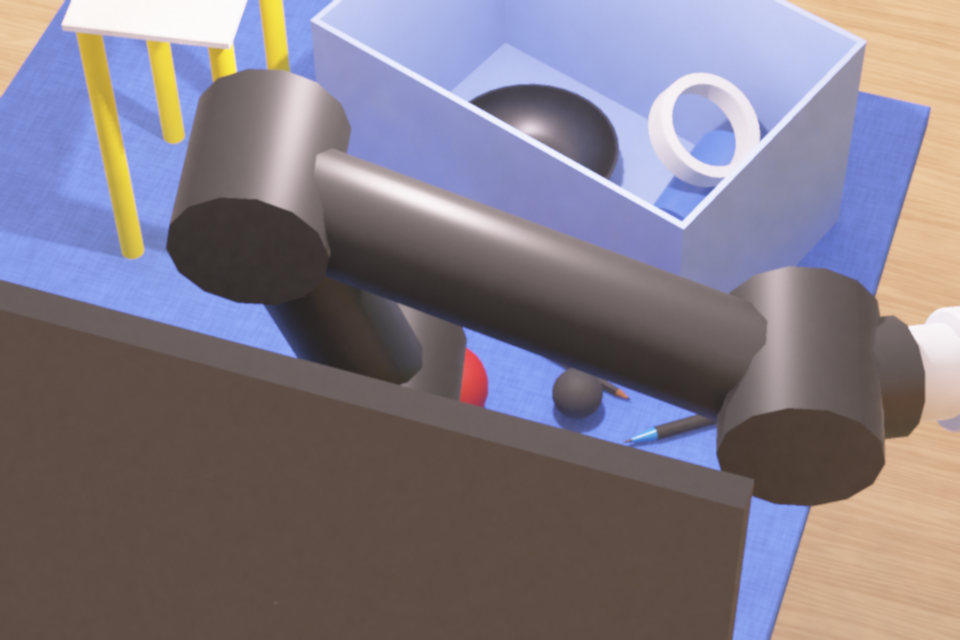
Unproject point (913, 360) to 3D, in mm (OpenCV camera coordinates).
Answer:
(283, 26, 1497)

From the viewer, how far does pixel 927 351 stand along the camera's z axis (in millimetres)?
1513

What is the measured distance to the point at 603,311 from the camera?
1.483 m

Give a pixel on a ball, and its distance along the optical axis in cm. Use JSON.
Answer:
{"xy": [577, 394], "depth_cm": 188.7}

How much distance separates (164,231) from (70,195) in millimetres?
100

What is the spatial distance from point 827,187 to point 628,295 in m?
0.551

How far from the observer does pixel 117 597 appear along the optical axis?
4.924ft

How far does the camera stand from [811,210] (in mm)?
1982

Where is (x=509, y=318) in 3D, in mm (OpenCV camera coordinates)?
(19, -1, 1496)

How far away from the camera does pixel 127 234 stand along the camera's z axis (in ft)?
6.603

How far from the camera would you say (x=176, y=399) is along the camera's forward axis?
1296 millimetres

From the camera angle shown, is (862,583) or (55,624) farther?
(862,583)

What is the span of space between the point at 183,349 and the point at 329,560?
0.183 meters

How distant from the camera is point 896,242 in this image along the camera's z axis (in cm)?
307.9

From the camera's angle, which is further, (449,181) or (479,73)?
(479,73)

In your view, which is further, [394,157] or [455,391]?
[394,157]

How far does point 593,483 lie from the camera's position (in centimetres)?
122.1

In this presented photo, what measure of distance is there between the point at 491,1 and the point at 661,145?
289 mm
